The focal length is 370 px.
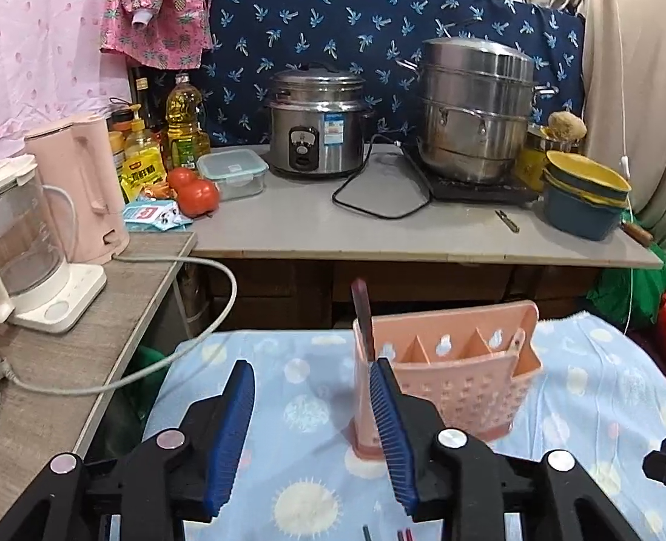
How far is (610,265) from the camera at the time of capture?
0.652m

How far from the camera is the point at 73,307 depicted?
1.335ft

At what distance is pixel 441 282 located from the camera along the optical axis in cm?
79.9

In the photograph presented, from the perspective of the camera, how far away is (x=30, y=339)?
38.0 cm

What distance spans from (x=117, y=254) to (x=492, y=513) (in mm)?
646

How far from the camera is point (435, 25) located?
892 millimetres

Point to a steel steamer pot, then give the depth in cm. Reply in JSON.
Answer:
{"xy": [474, 107], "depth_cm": 69.4}

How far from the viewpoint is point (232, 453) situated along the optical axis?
8.1 cm

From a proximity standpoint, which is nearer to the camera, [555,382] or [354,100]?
[555,382]

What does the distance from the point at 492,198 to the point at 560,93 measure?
0.509 metres

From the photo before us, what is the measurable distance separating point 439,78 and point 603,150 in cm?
64.7

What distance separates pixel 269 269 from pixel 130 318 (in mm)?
391

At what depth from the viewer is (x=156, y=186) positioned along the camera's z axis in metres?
0.753

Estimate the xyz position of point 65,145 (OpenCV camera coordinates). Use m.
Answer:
(-0.383, -0.183, 0.416)

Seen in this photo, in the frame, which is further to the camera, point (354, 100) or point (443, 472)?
point (354, 100)

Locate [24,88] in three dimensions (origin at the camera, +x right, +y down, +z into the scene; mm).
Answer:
(-636, -385, 507)

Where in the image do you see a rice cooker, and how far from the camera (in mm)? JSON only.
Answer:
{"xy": [316, 123], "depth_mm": 801}

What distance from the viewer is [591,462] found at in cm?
31.7
